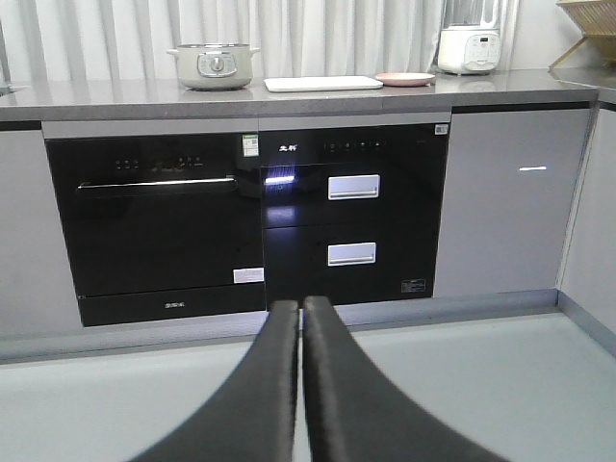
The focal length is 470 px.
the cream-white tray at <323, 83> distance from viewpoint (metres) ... 1.65
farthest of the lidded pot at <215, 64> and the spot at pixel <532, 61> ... spot at pixel <532, 61>
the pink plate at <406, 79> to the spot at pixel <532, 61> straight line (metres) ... 0.86
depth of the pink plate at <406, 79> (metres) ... 1.55
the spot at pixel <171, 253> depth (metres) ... 1.49
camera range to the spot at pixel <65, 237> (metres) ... 1.42
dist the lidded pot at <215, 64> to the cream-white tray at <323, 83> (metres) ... 0.39
